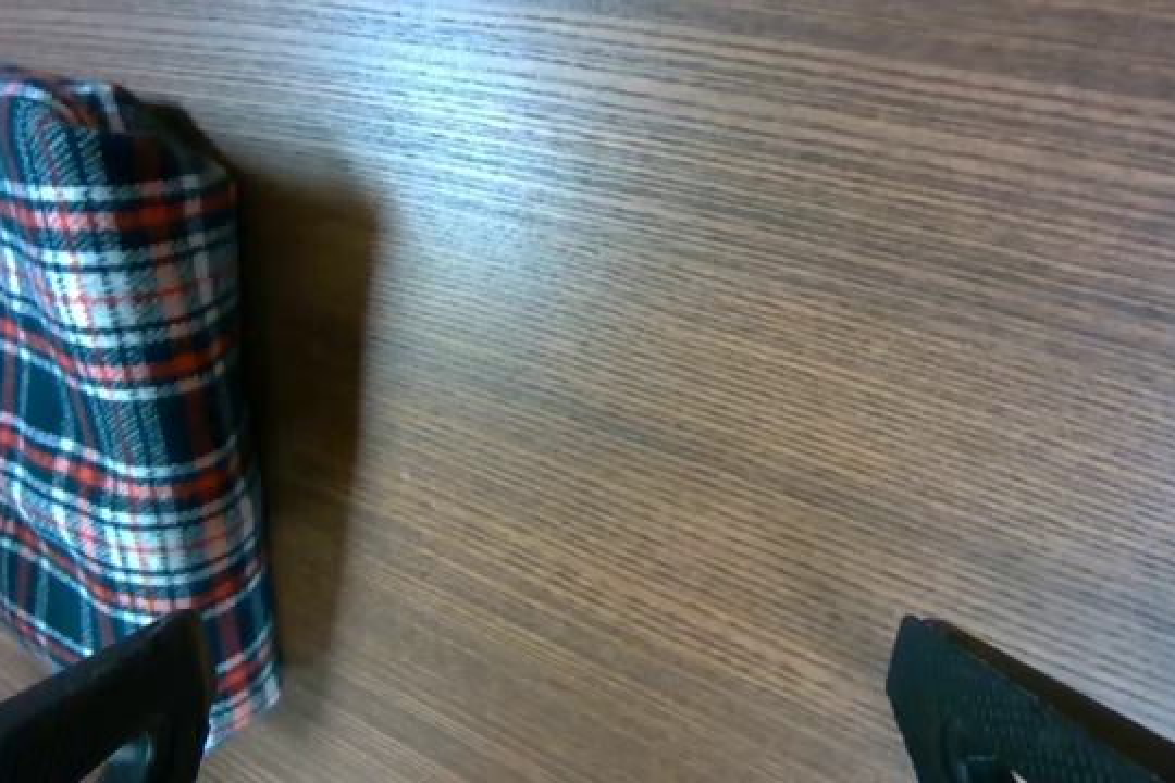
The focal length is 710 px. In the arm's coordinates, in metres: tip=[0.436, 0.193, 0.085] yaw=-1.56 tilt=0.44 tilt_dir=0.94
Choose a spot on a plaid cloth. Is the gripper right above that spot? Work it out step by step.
Plaid cloth: at (68, 481)
Spot straight below the gripper: (697, 467)
Gap right in the picture ≈ -0.177 m
Gap up in the picture ≈ -0.012 m
Picture right, in the arm's axes = (cos(yaw), sin(yaw)) = (cos(-1.56), sin(-1.56)) = (0.011, -1.000)
Picture up, in the arm's axes = (-sin(yaw), cos(yaw)) = (1.000, 0.011)
Move = gap right · picture right + gap up · picture up = -0.177 · (0.011, -1.000) + (-0.012) · (1.000, 0.011) = (-0.014, 0.177) m
Goal = tip + move = (0.436, 0.193) + (-0.014, 0.177) = (0.422, 0.370) m
Length of the move = √((-0.014)² + 0.177²) = 0.178 m
Lined up (within 0.02 m)? 0.178 ≥ 0.02, so no
